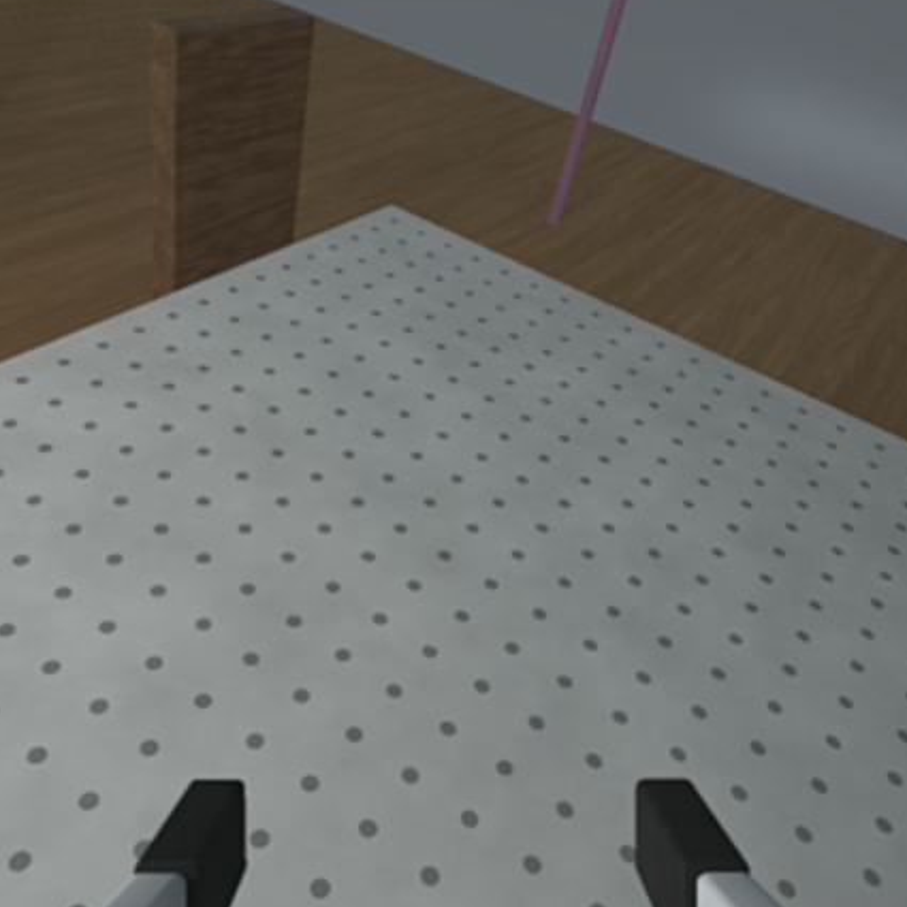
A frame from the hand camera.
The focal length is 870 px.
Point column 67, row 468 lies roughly 44.1 cm from the fingertips.
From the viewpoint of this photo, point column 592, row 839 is 38.7 cm away.
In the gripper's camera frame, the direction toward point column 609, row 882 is down.
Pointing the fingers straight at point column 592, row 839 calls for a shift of 6.8 cm right and 13.2 cm down.
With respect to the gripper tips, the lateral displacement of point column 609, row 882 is 7.3 cm right.
